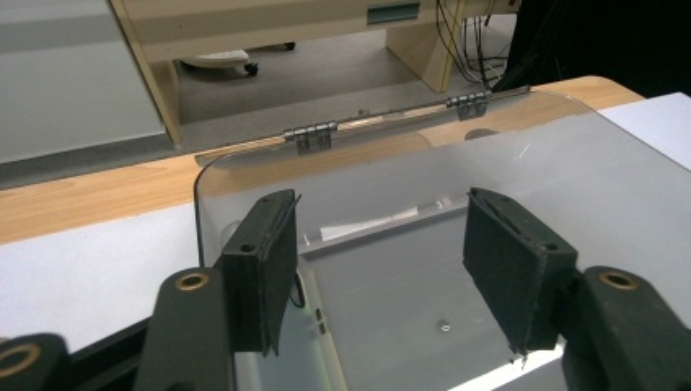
farther one between pixel (294, 35) and pixel (338, 298)	pixel (294, 35)
straight-line distance pixel (559, 302) to pixel (160, 106)	142cm
depth at pixel (646, 204)	19cm
measured depth of pixel (214, 46)	121cm
pixel (92, 250) to pixel (214, 46) dist	113cm
